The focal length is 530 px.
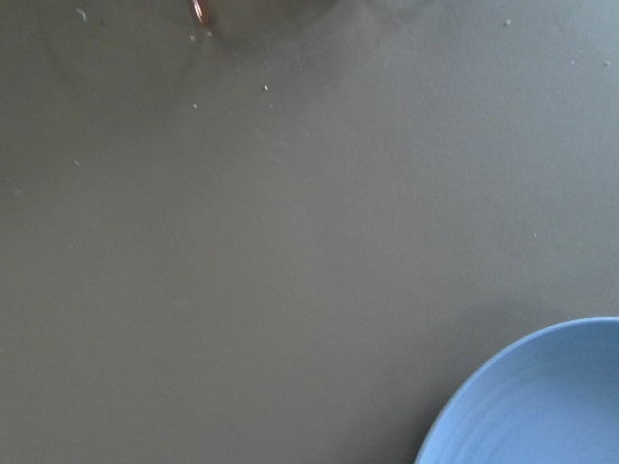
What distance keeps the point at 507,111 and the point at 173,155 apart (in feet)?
0.636

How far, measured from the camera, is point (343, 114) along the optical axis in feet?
0.974

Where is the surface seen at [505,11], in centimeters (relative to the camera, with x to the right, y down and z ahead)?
(12.0, -13.5, 32.6)

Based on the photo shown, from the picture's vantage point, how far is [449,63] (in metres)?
0.313

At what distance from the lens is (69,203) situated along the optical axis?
26.5 cm

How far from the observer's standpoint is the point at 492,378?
0.262m

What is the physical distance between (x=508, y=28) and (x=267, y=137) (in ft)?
0.542

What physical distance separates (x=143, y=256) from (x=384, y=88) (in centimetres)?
16.3

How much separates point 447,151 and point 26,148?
0.226m

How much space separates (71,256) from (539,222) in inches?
9.99

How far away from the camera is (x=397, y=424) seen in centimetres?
27.0

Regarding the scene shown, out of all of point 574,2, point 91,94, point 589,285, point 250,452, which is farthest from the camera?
point 574,2

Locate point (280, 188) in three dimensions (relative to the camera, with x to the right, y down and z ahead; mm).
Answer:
(-16, -23, 284)

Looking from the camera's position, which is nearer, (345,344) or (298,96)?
(345,344)

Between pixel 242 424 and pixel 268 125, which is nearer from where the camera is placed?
pixel 242 424

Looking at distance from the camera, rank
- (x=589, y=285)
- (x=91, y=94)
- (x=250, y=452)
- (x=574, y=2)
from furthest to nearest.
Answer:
(x=574, y=2) > (x=589, y=285) > (x=91, y=94) > (x=250, y=452)

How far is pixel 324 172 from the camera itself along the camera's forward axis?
0.289 m

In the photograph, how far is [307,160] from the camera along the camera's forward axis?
28.9 centimetres

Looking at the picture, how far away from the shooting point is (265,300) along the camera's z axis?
27.1 cm

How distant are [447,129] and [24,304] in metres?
0.243

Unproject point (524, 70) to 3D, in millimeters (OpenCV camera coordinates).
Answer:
(129, -97, 320)

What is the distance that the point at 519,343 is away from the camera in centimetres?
25.5
